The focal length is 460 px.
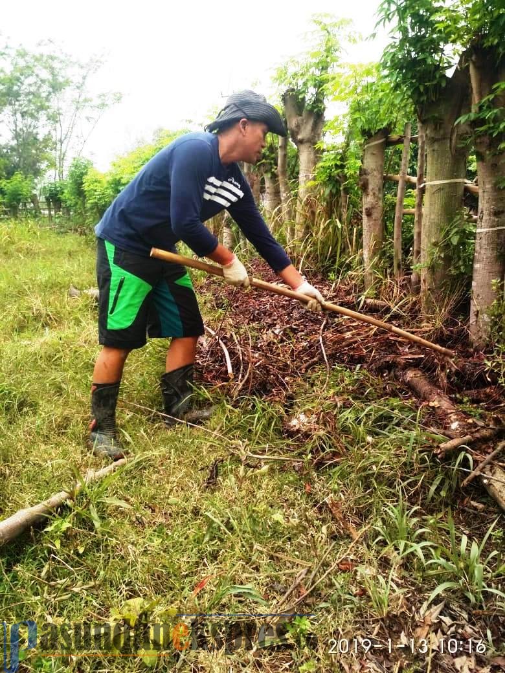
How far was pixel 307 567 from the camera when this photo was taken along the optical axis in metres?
1.66

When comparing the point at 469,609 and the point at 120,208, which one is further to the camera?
the point at 120,208

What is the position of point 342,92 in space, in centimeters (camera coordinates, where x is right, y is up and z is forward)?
(66, 181, 342)

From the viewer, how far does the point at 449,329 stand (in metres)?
2.82

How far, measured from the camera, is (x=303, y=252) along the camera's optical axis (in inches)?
170

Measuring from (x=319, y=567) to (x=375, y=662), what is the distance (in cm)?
33

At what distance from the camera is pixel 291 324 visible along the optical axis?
3381 mm

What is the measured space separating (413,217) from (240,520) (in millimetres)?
2960

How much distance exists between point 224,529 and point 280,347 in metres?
1.47

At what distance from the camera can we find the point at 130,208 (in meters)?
2.34

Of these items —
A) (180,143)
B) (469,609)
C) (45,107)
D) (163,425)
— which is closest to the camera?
(469,609)

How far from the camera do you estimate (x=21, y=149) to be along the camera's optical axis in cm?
2472

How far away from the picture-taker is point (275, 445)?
243 centimetres

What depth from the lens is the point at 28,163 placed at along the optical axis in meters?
25.0

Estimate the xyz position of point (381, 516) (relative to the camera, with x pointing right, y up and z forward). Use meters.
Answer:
(0.53, -0.74, 1.91)

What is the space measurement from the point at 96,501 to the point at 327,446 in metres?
1.09

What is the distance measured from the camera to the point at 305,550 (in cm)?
176

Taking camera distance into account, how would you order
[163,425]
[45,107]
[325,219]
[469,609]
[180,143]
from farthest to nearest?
[45,107] > [325,219] > [163,425] > [180,143] > [469,609]

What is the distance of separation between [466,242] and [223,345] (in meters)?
1.65

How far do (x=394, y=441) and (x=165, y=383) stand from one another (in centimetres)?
136

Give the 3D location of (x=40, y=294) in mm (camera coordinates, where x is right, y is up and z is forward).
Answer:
(-2189, 438, 4770)

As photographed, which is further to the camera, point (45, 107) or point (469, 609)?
point (45, 107)
